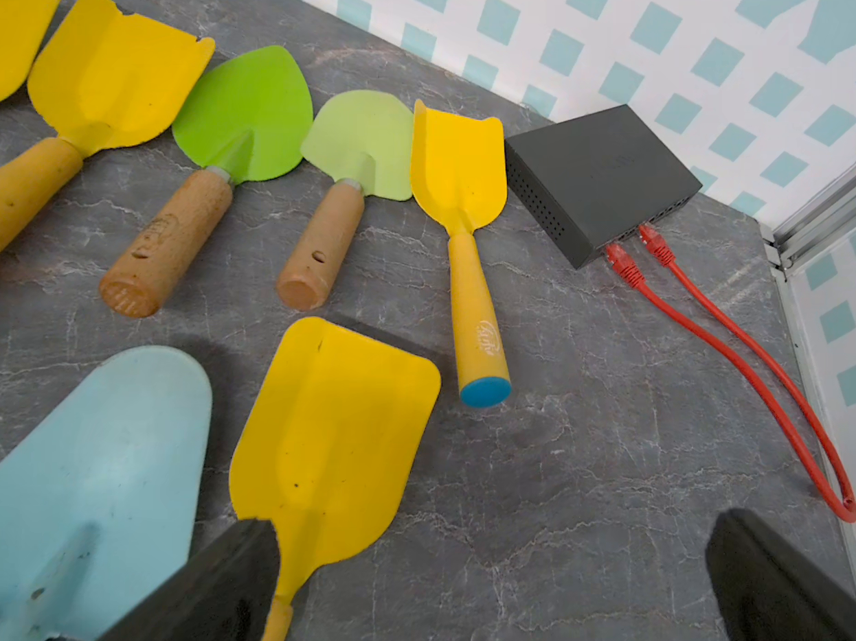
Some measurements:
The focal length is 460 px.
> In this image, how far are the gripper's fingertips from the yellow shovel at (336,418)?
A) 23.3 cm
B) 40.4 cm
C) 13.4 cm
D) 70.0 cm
C
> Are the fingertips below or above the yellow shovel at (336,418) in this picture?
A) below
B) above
A
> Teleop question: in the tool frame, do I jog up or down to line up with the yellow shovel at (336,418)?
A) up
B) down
B
